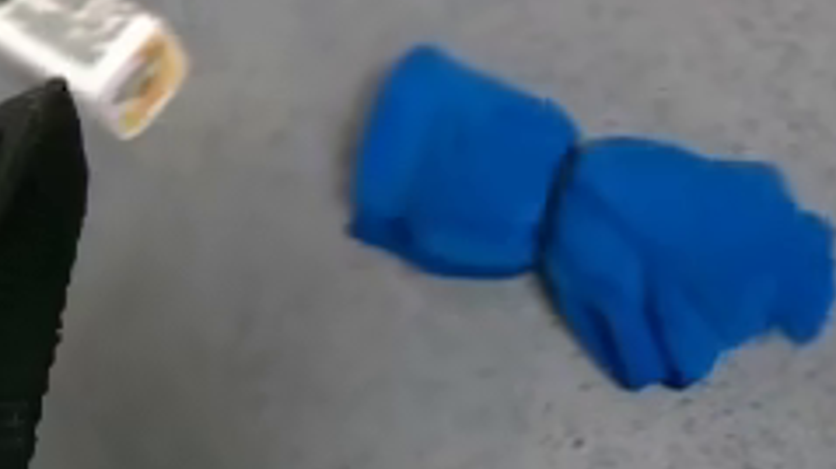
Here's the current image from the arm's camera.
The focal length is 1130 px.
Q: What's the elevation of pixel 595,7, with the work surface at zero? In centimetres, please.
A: 0.0cm
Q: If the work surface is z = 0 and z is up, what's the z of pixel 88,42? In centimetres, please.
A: 4.3cm
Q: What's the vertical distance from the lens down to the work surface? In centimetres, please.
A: 40.6cm
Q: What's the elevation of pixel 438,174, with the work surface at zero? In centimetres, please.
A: 4.5cm
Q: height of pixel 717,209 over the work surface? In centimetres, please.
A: 5.6cm
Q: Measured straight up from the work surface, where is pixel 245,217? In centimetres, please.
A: 0.0cm
